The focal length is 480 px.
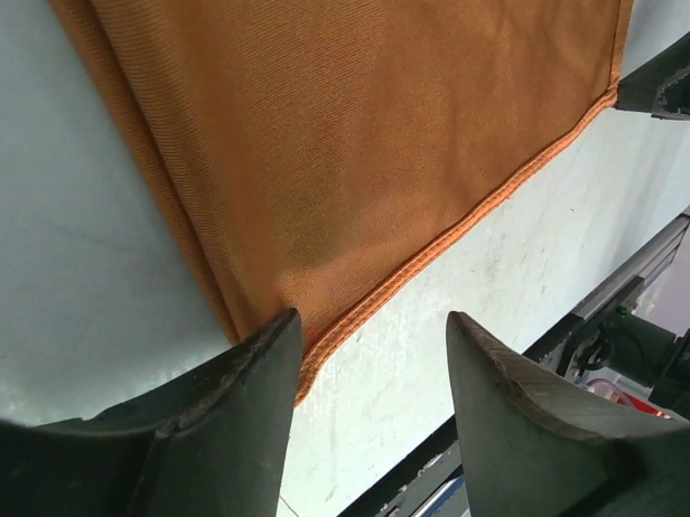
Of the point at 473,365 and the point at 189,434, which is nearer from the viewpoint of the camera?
the point at 189,434

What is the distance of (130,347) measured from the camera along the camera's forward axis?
0.119 m

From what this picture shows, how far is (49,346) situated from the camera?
105 millimetres

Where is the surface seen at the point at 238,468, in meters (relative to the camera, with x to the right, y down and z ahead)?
(-0.019, 0.038, 0.087)

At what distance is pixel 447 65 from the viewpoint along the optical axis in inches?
6.00

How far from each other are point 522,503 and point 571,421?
0.016 m

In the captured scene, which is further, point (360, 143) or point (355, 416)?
point (355, 416)

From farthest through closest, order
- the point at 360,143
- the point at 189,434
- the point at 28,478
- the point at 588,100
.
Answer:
the point at 588,100 > the point at 360,143 > the point at 189,434 > the point at 28,478

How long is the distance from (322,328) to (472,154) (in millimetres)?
88

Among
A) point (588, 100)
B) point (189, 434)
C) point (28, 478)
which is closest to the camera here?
point (28, 478)

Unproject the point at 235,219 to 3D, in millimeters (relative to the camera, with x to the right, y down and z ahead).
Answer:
(-27, -9, 120)

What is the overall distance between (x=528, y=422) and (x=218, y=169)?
0.083 m

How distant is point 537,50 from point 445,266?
9.6cm

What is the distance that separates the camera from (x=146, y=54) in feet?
0.298

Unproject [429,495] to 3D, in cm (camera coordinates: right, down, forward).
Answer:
(5.8, 16.3, 32.4)

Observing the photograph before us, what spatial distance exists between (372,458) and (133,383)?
0.153m

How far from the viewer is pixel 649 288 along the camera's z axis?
633mm

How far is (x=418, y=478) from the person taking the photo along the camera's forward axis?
29.8 cm

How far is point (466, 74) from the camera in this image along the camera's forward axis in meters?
0.161

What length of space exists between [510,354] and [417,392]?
0.152m

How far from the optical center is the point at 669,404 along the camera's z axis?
0.429m

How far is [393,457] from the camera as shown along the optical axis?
26.0 centimetres
